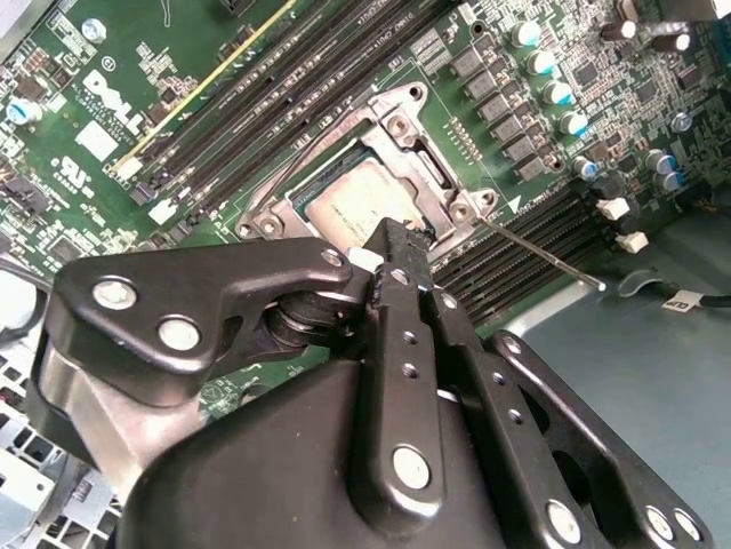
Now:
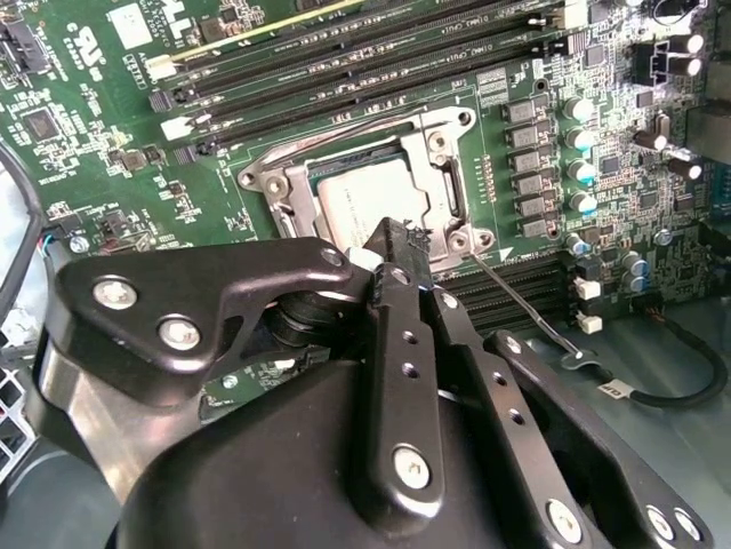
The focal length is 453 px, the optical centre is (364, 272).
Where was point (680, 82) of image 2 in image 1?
out of view
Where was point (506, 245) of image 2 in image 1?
[512, 195]
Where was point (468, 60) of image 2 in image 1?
[395, 36]
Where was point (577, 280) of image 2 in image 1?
[600, 203]
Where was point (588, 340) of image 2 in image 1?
[642, 258]
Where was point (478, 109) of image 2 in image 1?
[425, 78]
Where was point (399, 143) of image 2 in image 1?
[362, 143]
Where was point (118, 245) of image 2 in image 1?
hidden
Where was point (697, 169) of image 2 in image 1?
[684, 38]
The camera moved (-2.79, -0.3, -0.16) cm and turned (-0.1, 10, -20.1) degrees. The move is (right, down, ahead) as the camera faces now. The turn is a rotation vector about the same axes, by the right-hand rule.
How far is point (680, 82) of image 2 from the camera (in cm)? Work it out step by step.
Same point in image 1: out of view, so can't triangulate
Depth by eye ≈ 17.9 cm
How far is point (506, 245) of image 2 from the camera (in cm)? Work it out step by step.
Same point in image 1: (512, 195)
Lens distortion: small
Without the rotation = (512, 195) rotated by (0.1, -10, 20.1) degrees = (446, 237)
Shift in x = 446 − 506 = -60 px
Pixels from centre = 446 − 364 = 82 px
Depth = (focal length × move right − pixels from centre × move ahead) / shift = (453 × (-2.79) − 82 × (-0.16)) / (-60) = (-1263.87 − (-13.12)) / (-60) = -1250.75 / (-60) = 20.8 cm
